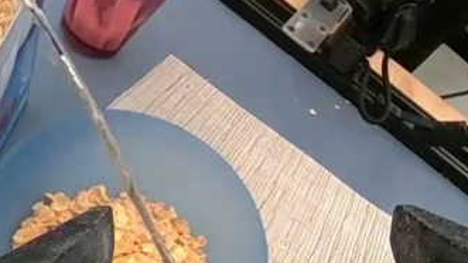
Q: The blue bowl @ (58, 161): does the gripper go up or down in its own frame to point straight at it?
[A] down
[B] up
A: A
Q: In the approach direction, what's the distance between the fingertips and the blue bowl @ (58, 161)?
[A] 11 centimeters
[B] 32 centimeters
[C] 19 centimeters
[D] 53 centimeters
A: C
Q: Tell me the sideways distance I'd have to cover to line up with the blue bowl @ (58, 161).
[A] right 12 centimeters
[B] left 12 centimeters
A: B
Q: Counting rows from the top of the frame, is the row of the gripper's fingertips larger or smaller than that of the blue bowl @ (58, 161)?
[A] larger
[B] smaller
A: A
